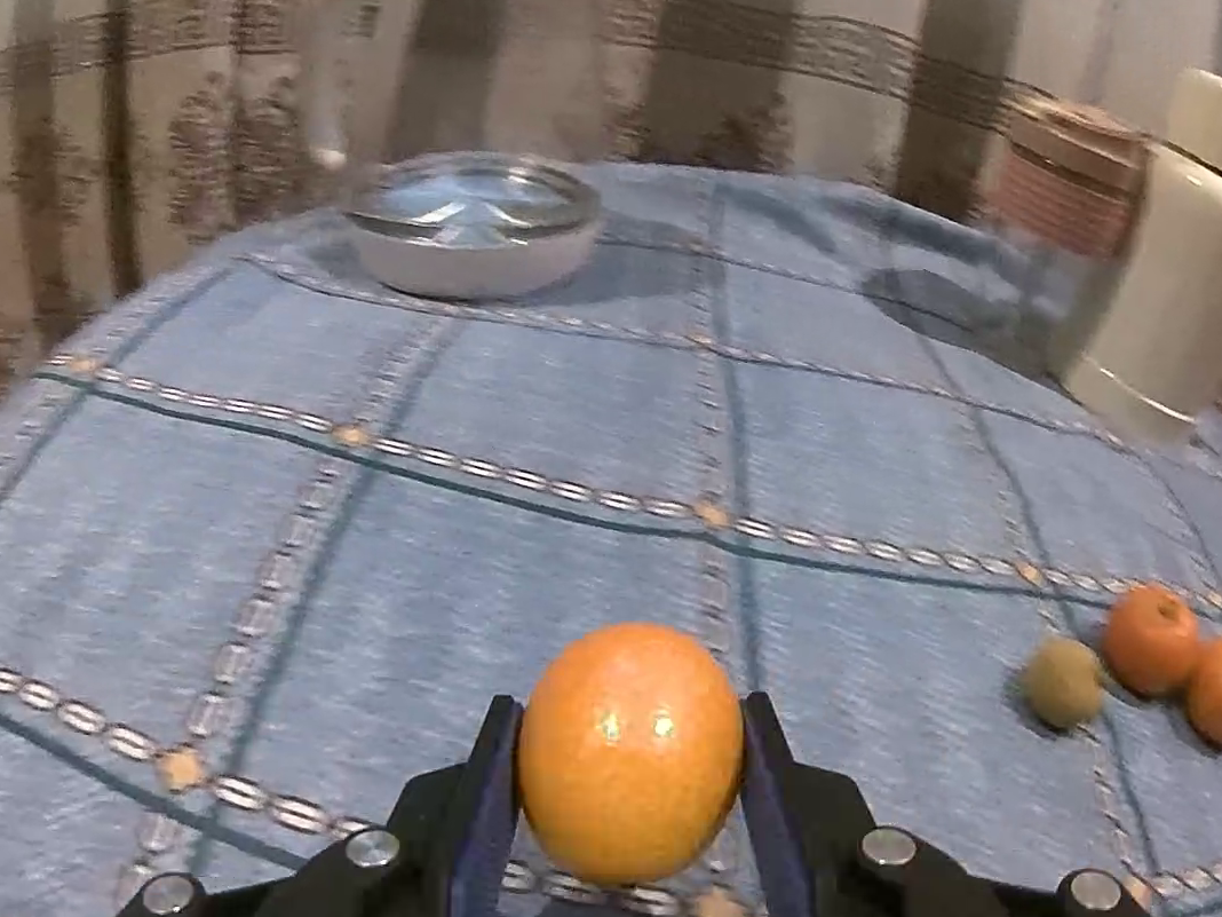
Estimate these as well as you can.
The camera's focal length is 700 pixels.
Tell me the distance from the viewpoint to the orange seen at (627, 746).
(1) 175 mm
(2) 313 mm
(3) 98 mm
(4) 55 mm
(3) 98 mm
Looking at the picture, what's the actual width of the orange seen at (627, 746)?
(1) 35 mm
(2) 106 mm
(3) 61 mm
(4) 20 mm
(1) 35 mm
